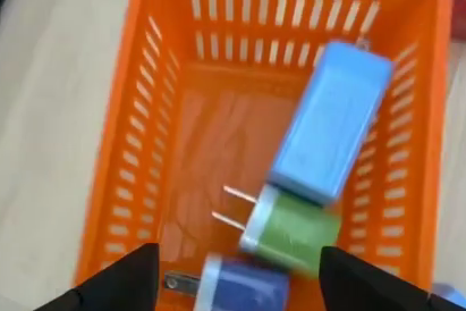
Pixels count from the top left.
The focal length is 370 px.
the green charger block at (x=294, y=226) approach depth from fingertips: 3.3 cm.
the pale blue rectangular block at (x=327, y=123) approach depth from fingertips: 3.7 cm.
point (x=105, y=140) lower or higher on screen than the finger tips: Higher.
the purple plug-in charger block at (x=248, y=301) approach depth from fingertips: 2.4 cm.
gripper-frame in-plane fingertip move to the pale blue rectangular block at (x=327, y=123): 3.4 cm to the right, 3.5 cm up.
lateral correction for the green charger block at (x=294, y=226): Right.
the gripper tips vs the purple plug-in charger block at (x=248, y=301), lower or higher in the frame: Higher.
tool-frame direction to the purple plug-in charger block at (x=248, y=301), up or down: Down.
